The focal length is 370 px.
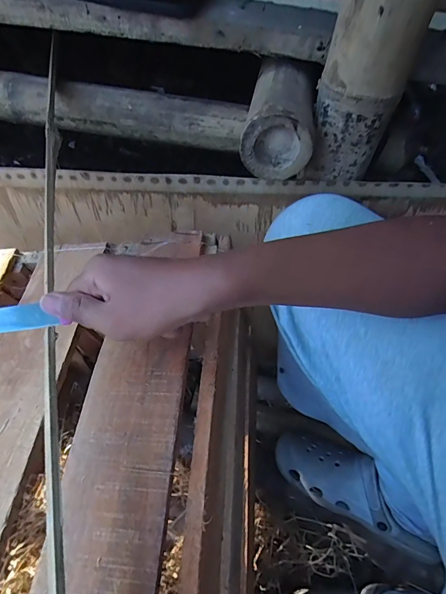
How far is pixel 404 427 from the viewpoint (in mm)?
374

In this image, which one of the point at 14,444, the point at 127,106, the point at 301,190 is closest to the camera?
the point at 14,444

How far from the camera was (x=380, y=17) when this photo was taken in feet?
1.050

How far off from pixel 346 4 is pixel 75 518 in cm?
47.6

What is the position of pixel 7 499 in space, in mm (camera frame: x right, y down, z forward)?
(-171, 160, 289)

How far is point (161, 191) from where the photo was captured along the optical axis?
1.595 feet

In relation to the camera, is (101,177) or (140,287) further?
(101,177)

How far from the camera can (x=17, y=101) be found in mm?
530

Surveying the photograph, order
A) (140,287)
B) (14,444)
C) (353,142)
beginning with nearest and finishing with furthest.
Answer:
(140,287) → (14,444) → (353,142)

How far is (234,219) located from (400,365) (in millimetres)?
276

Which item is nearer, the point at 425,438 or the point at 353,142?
the point at 425,438

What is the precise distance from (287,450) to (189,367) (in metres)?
0.329

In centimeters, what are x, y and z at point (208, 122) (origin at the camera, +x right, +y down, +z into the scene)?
(-2.0, -24.3, 51.0)

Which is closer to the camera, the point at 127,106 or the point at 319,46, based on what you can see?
the point at 319,46

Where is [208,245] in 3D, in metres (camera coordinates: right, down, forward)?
(-0.017, -0.061, 0.430)

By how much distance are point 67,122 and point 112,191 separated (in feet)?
0.476

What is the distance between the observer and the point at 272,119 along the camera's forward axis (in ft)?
1.193

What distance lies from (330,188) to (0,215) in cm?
47.6

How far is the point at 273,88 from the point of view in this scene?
394mm

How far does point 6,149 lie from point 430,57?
3.710 ft

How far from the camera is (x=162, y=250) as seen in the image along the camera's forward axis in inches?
16.72

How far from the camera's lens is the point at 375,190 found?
0.454 m

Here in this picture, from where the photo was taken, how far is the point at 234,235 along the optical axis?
0.525 metres
